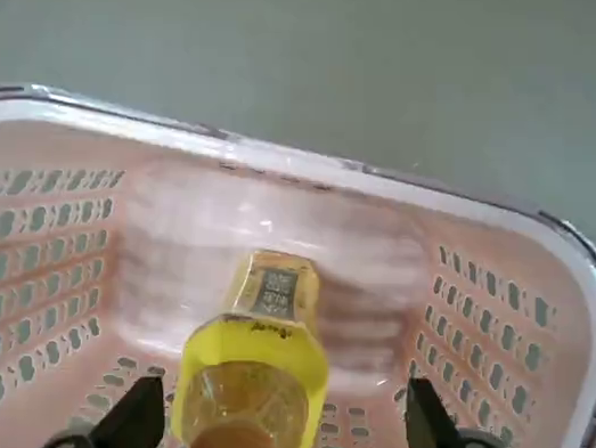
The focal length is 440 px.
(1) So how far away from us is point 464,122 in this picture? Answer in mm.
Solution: 328
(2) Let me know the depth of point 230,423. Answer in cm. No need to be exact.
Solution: 14
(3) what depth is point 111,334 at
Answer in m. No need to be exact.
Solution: 0.34
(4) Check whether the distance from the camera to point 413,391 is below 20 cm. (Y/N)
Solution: Y
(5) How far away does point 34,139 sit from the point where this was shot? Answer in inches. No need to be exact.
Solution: 7
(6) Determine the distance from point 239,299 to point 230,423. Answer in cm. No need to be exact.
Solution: 8
